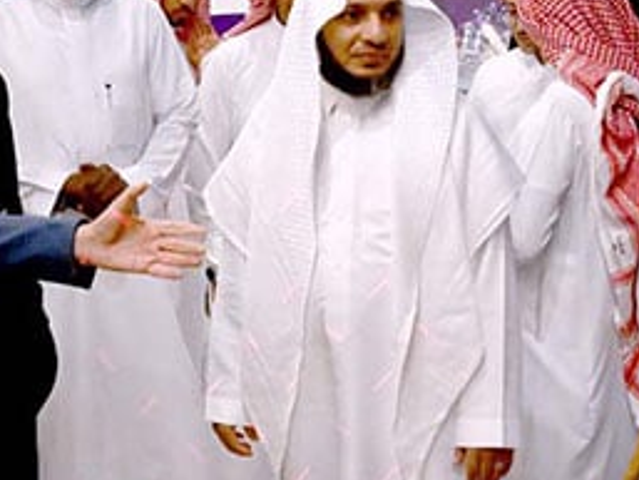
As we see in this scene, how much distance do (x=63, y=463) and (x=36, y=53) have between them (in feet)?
3.58

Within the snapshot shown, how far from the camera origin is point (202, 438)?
330 centimetres

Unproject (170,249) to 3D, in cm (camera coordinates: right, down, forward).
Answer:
(-26, 2, 215)

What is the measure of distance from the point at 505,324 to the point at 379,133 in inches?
17.8

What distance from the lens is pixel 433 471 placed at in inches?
95.4

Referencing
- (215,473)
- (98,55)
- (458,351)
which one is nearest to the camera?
(458,351)

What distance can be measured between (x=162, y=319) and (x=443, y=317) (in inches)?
39.6

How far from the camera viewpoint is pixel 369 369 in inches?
96.7

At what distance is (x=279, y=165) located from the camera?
2.52m

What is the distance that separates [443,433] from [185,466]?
3.47 ft

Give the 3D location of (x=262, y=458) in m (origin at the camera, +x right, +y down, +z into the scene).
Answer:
(-0.15, 0.58, 3.22)

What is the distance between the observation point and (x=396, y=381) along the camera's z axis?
7.96ft

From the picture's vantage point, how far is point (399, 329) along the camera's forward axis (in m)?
2.43

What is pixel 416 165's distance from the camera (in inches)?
95.4

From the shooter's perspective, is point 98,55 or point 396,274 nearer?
point 396,274

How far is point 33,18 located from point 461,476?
168cm

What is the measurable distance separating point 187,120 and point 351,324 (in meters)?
1.15

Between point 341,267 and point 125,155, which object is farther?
point 125,155

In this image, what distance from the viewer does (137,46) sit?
3.29m

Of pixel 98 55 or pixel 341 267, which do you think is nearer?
pixel 341 267

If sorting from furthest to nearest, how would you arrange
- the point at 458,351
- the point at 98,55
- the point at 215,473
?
1. the point at 215,473
2. the point at 98,55
3. the point at 458,351

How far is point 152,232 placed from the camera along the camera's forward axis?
218 centimetres

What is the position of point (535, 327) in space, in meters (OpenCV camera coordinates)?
(0.51, 0.21, 3.02)
